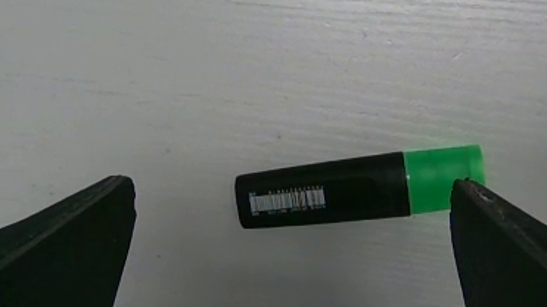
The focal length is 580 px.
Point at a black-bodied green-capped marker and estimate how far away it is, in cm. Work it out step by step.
Position in the image: (395, 185)
Endpoints: (236, 199), (482, 176)
Size in pixels = sqrt((482 - 236)**2 + (199 - 176)**2) = 247 px
True size ~ 10.4 cm
Distance from the camera = focal length * true size / size in pixels = 580 * 10.4 / 247 = 24.4 cm
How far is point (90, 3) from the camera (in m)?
0.256
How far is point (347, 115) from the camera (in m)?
0.253
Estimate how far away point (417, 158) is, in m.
0.241
